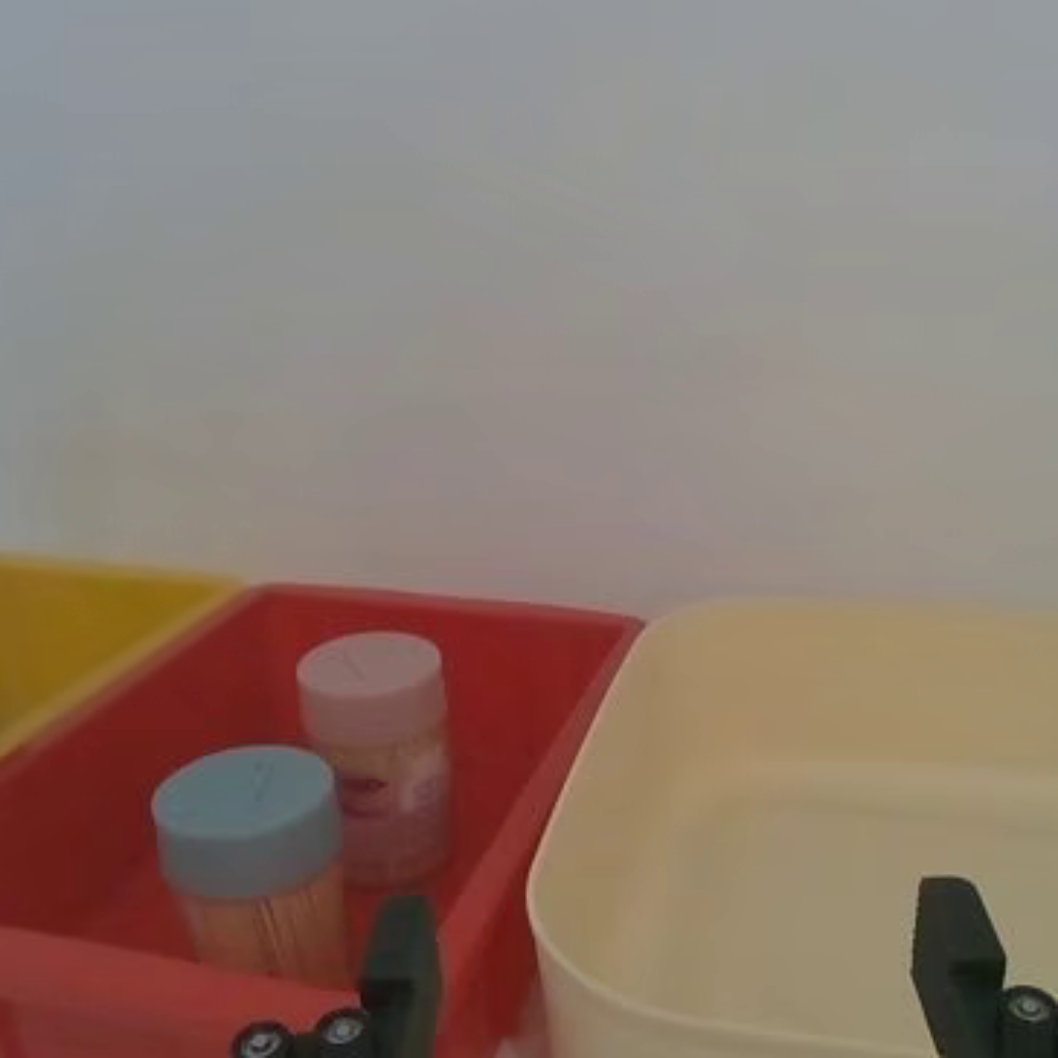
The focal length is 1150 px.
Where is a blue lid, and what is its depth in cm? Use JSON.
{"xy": [245, 821], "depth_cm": 30.4}
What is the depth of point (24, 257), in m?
0.522
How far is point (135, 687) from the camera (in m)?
0.407
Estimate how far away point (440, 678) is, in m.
0.390
